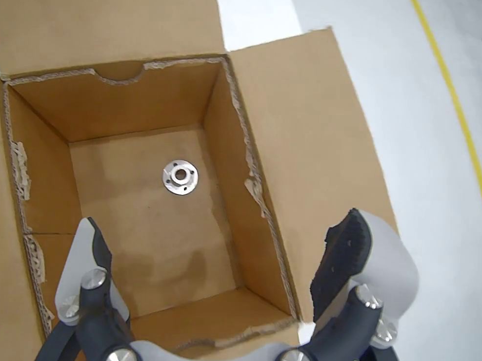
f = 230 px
Query: Toward the box at 119,79: does the small round metal disc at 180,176 go closer to the camera or farther from the camera?
(a) closer
(b) farther
Result: a
Query: Would the small round metal disc be too wide for fingers opened to 26 mm?
(a) No
(b) Yes
Result: b
Query: The camera is staying still. Which way should the box at 119,79 move so it's centred from side to side in the photo?
(a) left
(b) right
Result: b
Query: Which direction in the image, down or up, should the box at 119,79 be moved toward the small round metal disc?
(a) up
(b) down
Result: b
